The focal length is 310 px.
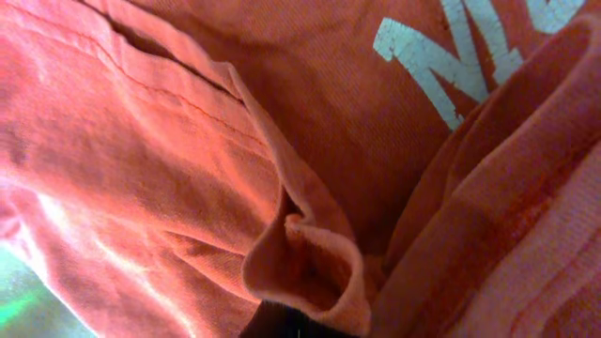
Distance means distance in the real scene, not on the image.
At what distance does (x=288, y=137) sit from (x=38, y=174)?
10.4 cm

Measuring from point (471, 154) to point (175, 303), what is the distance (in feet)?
0.420

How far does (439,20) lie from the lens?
67 millimetres

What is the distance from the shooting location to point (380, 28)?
0.072 m

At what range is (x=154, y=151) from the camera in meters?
0.112

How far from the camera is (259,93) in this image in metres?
0.089

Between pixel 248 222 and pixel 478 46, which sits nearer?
pixel 478 46

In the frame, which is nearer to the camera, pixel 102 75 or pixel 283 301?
pixel 283 301

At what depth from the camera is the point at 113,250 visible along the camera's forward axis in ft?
0.472

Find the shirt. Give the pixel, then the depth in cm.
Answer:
(169, 161), 11.1 cm

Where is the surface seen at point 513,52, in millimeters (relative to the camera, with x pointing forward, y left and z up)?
(64, -46, 25)

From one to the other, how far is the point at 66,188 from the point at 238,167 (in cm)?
7.6

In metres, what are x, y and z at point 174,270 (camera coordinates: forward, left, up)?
(0.129, 0.053, -0.044)

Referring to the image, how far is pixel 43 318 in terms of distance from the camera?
202mm

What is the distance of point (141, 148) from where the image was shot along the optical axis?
4.47 inches

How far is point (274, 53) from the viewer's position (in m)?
0.084

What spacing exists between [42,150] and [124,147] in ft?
0.109

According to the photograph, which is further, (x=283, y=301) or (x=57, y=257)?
(x=57, y=257)
